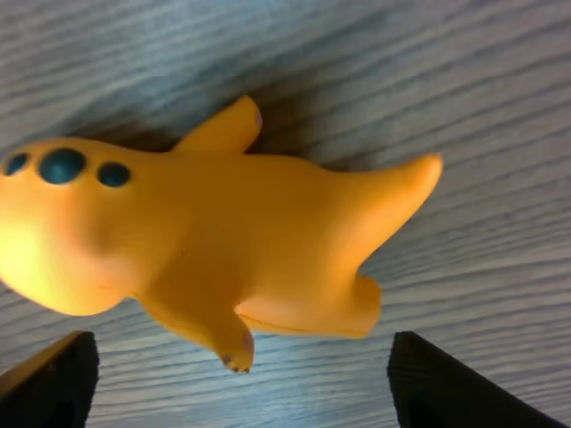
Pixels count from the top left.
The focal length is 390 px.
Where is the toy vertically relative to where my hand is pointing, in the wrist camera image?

up 0.017 meters

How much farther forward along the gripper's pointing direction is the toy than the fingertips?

0.029 meters

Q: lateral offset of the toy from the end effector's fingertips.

left 0.002 meters

